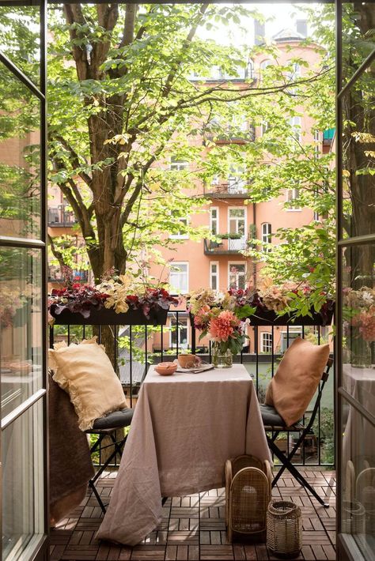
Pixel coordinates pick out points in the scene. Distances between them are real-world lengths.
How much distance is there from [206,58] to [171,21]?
0.79 m

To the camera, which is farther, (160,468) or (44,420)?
(160,468)

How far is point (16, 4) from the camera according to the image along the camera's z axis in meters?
2.03

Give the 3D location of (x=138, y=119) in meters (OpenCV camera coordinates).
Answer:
(-0.59, -1.96, 7.00)

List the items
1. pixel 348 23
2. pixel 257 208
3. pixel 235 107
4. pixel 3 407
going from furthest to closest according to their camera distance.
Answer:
pixel 257 208 > pixel 235 107 > pixel 348 23 > pixel 3 407

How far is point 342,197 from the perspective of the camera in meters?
2.31

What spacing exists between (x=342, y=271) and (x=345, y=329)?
0.79ft

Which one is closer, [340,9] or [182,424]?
[340,9]

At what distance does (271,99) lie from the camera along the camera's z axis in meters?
8.41

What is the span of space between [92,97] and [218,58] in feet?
6.28

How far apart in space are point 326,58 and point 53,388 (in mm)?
5910

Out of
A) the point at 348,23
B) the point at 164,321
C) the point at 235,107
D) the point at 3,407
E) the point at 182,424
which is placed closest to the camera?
the point at 3,407

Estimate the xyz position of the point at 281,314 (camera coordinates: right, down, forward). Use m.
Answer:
(0.57, 0.21, 3.48)

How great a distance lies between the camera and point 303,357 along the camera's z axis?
3443 millimetres

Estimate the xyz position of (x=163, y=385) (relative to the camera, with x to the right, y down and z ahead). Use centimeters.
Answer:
(-13, 57, 312)

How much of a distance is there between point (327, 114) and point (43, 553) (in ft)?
21.8

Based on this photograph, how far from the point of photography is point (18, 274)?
6.84 feet

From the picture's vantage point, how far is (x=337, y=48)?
238 cm

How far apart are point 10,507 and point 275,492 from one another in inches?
80.7

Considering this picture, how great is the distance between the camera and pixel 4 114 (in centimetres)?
189

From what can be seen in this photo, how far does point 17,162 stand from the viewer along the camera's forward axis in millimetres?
2053

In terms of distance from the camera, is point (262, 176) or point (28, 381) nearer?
point (28, 381)

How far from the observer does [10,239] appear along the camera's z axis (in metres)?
1.96
